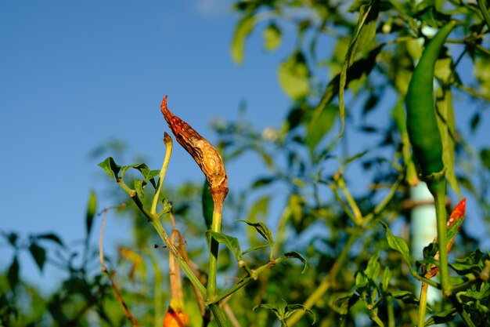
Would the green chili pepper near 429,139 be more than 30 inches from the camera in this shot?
no
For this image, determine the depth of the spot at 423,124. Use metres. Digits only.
0.337
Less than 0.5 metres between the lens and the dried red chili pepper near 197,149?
yes
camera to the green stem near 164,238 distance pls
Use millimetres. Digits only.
355
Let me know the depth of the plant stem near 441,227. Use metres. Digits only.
0.336
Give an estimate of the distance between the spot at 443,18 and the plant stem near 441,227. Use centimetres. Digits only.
18.1
